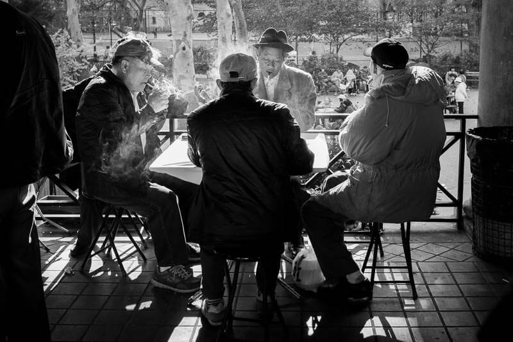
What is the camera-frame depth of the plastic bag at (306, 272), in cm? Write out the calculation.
Opposite edges: (308, 247), (308, 291)
Physical size across the line of sight ≈ 31.8 cm
Apparent size = 291 - 247 = 44 px
Focal length ≈ 600 px
Depth = focal length × physical size / apparent size = 600 × 31.8 / 44 = 433.6 cm
